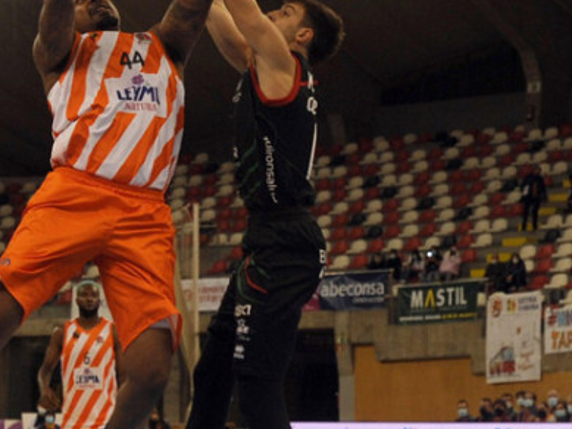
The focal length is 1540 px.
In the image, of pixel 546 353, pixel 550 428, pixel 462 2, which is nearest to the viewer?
pixel 550 428

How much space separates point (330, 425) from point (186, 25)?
18083 millimetres

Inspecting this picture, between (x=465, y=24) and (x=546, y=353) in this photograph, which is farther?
(x=465, y=24)

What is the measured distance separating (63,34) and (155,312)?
1.09m

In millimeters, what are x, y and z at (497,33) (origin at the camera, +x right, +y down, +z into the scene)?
(4771, -4091, 34641)

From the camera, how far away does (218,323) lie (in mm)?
5796

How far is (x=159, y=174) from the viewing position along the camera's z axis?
585 centimetres

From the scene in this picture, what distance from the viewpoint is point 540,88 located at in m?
32.7

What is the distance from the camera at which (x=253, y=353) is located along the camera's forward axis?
5.60 m

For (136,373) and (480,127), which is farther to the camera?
(480,127)

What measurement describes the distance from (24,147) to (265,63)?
35518 mm

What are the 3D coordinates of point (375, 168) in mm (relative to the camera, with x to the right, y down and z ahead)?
(1966, -1015, 33734)

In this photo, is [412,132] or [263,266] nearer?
[263,266]

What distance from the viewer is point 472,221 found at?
29.8m

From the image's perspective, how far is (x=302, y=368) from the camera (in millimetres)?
34826

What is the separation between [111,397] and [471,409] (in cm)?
1657

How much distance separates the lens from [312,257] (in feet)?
18.8

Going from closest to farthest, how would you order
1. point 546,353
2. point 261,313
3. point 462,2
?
point 261,313
point 546,353
point 462,2

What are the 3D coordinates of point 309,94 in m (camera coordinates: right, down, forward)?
(0.09, -0.44, 5.71)

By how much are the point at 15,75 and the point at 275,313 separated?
1242 inches

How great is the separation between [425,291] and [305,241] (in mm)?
21449

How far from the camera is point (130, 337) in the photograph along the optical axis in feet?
18.9

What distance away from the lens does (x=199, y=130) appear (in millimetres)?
39099
